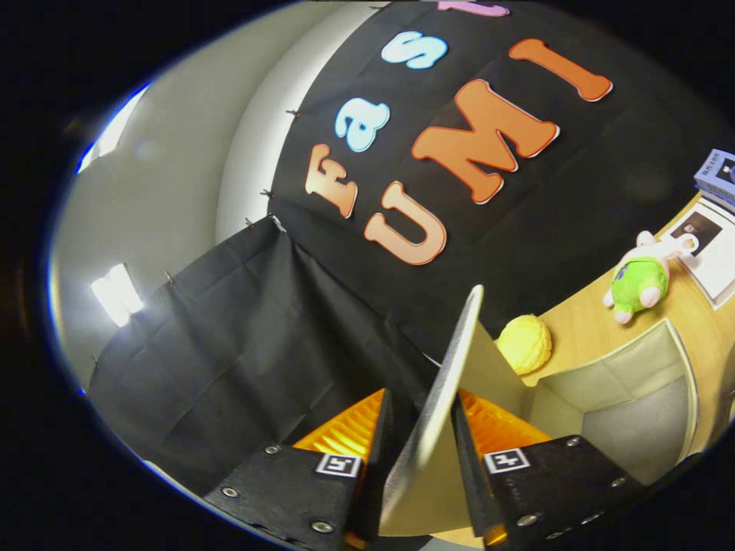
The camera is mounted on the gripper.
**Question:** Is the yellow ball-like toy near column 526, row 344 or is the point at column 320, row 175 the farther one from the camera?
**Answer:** Of the pair the yellow ball-like toy near column 526, row 344 and the point at column 320, row 175, the one farther out is the point at column 320, row 175.

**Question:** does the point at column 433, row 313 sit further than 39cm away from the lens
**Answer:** yes

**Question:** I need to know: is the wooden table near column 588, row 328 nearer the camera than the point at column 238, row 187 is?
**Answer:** yes

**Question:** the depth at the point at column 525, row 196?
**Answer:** The point at column 525, row 196 lies at roughly 535mm from the camera.

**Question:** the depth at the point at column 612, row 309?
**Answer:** From where the picture was taken, the point at column 612, row 309 is about 340mm away.

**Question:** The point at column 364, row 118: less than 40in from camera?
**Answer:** yes

